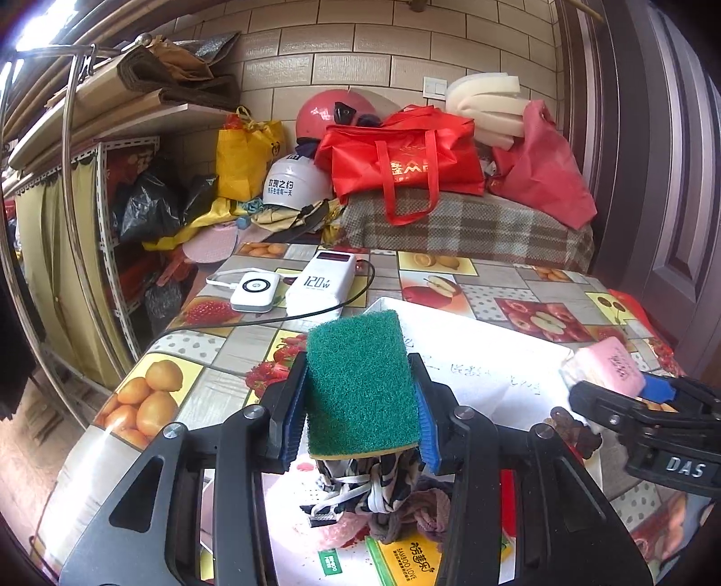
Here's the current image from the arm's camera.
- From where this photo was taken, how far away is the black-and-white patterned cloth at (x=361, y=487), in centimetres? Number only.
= 9.7
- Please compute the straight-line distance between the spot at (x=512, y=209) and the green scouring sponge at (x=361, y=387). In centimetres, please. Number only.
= 68.1
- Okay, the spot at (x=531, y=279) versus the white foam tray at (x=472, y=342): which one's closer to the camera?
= white foam tray at (x=472, y=342)
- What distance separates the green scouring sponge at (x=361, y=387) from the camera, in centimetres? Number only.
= 9.6
